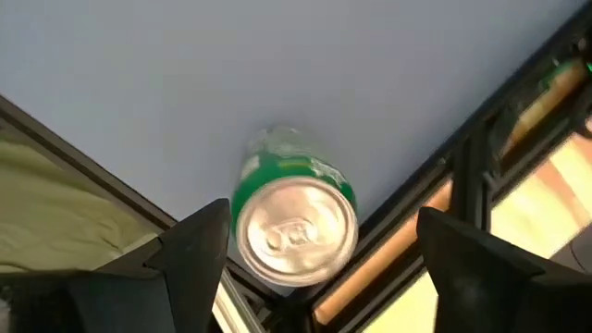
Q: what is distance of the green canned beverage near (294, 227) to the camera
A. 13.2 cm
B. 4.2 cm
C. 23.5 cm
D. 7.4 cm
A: A
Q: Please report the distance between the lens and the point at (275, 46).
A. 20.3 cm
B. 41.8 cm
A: A
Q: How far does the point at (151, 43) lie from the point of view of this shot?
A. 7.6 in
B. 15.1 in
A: A
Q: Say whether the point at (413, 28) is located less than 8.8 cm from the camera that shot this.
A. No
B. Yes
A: A
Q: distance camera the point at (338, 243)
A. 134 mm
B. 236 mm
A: A
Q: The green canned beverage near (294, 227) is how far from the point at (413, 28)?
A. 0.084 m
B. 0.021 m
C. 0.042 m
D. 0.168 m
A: D
